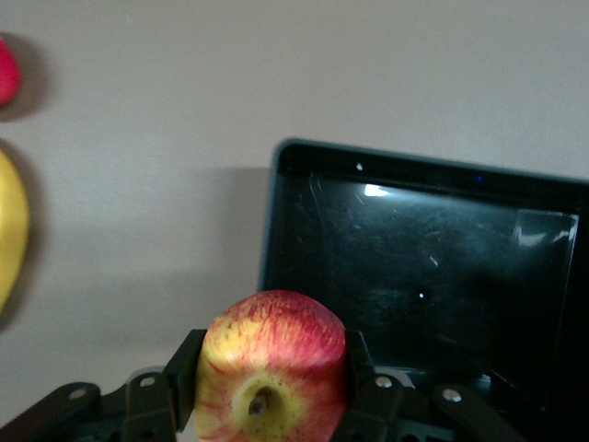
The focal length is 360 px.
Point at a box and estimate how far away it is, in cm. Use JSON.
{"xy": [433, 268], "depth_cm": 34.7}
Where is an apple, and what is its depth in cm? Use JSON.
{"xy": [270, 367], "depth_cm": 13.0}
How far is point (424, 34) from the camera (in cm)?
33.5
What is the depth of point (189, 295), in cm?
33.7
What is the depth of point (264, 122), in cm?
33.0
